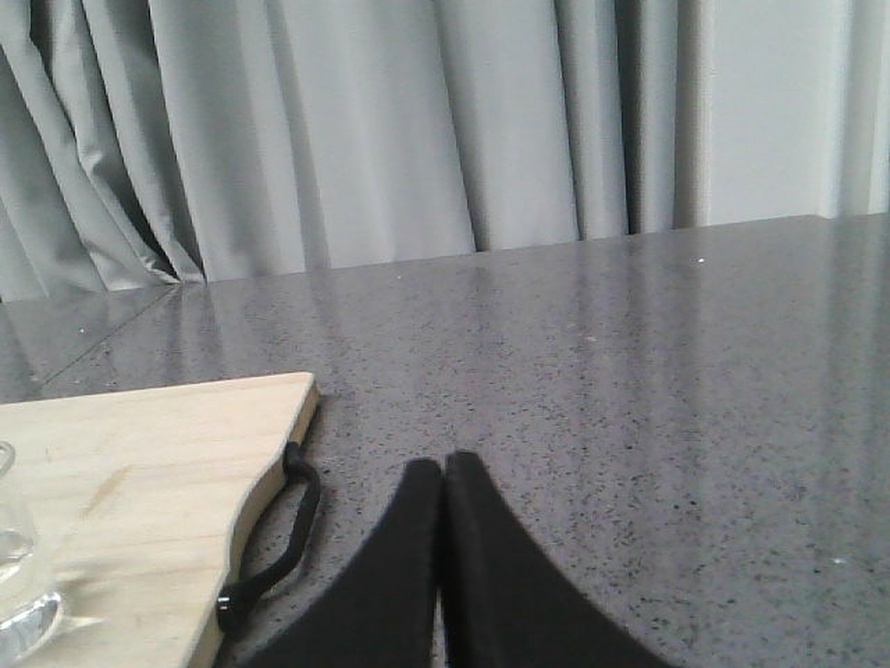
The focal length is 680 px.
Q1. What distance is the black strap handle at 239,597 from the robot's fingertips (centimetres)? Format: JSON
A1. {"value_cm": 15.6}

